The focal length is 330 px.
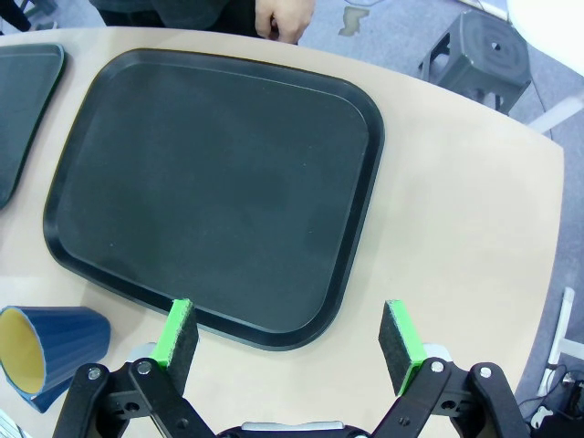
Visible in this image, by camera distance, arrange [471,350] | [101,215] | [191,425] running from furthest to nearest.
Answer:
[101,215], [471,350], [191,425]

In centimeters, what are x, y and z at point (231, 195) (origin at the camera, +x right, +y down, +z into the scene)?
(-5.8, -3.0, 31.0)

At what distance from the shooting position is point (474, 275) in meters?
0.29

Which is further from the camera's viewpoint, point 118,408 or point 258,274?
point 258,274

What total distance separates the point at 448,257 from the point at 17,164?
1.783 ft

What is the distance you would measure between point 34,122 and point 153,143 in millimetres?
204

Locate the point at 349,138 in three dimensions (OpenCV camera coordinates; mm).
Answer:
(55, -86, 310)

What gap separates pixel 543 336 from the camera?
42.37 inches

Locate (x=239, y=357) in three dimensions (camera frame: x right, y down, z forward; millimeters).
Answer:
(-51, 125, 298)

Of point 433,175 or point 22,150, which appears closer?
point 433,175

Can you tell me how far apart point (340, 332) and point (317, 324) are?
2.7 centimetres

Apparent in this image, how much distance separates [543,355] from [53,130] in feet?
5.67

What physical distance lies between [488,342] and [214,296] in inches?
11.08

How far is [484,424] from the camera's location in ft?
0.25

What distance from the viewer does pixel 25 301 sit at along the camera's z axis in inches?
12.49

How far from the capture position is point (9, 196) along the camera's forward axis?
1.050 feet

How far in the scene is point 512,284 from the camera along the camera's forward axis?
0.29m

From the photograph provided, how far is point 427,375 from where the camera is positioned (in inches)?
3.58

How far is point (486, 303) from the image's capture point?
0.29 metres

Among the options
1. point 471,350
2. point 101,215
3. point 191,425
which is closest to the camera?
point 191,425

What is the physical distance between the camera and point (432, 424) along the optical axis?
0.28m

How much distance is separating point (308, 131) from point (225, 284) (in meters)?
0.17

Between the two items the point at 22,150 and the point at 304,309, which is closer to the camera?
the point at 304,309
